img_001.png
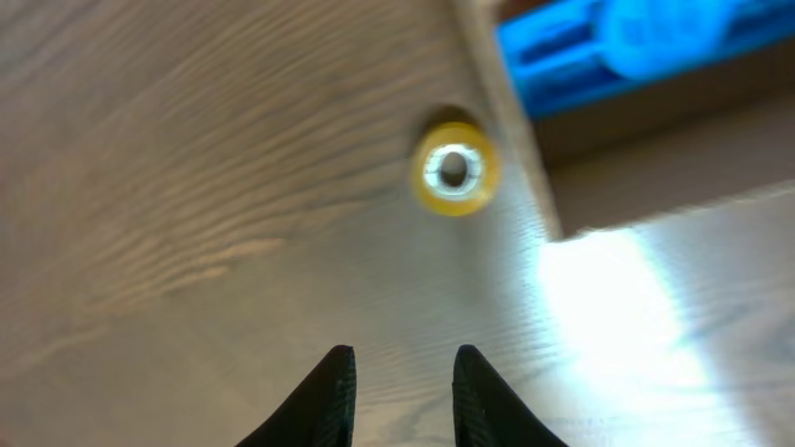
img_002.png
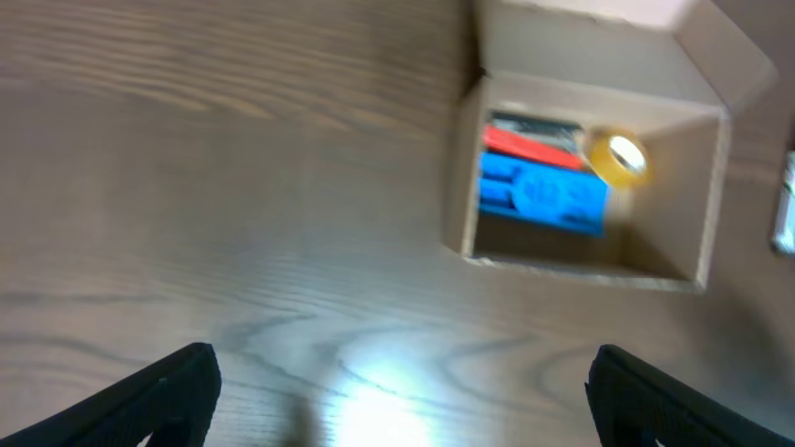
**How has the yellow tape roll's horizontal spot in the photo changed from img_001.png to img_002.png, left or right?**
Right

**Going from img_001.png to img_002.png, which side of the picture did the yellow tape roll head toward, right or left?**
Right

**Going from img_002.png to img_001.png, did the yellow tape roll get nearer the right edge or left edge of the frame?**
Left edge

